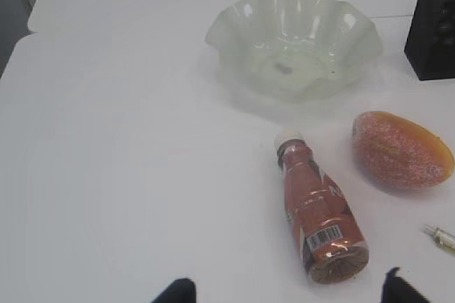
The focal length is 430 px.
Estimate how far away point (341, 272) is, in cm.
37.2
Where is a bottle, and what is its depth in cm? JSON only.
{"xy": [320, 210], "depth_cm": 36.8}
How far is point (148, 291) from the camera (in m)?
0.378
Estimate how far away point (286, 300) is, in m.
0.375
